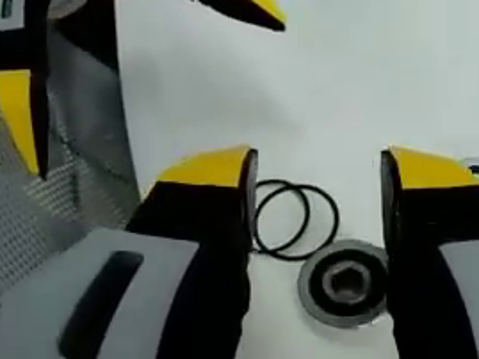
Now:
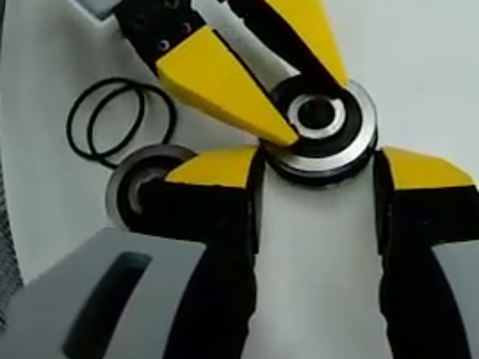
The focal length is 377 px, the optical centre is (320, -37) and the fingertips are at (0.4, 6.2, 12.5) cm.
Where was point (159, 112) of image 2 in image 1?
[323, 211]
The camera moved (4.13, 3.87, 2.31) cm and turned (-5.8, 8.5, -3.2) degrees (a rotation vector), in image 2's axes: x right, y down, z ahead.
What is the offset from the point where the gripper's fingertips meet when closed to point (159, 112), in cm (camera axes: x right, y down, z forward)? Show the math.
Match in image 1: (323, 211)
Lens distortion: too large to triangulate
Estimated depth ≈ 14.3 cm
Right of the camera ≈ -6.9 cm
Down from the camera ≈ 6.5 cm
Offset = (right, down, depth) - fingertips = (-6.9, 6.5, 14.3) - (0.4, 6.2, 12.5) = (-7.3, 0.3, 1.8) cm
Would closing now pinch that exact spot? no
